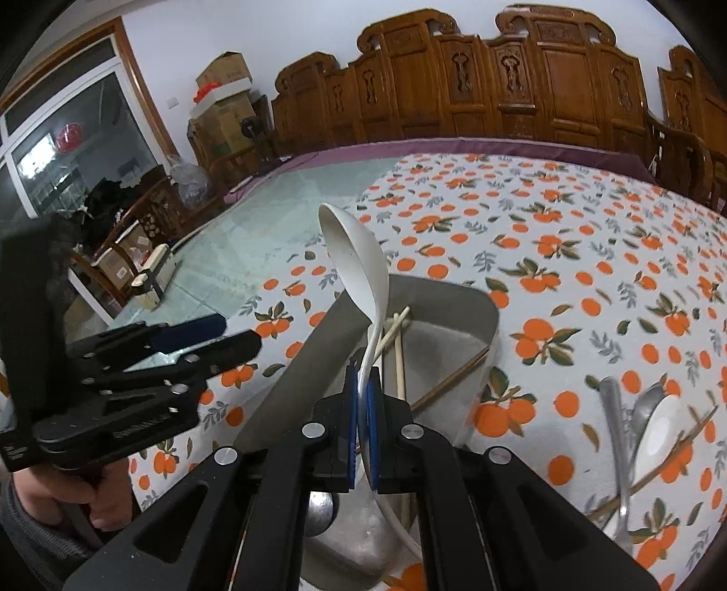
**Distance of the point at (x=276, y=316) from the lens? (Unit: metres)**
0.319 metres

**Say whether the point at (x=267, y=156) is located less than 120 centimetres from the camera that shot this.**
no

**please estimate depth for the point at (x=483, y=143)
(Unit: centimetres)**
86.6 centimetres

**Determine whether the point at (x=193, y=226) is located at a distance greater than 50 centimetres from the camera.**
yes

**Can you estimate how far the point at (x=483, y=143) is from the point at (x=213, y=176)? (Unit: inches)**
59.9 inches

